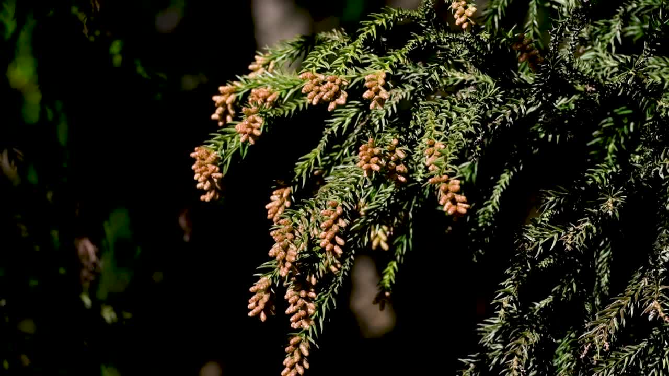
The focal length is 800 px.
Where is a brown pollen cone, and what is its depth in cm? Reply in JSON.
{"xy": [332, 235], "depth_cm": 37.5}
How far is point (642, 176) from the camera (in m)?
0.378
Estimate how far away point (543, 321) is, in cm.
40.3
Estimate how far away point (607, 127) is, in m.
0.399
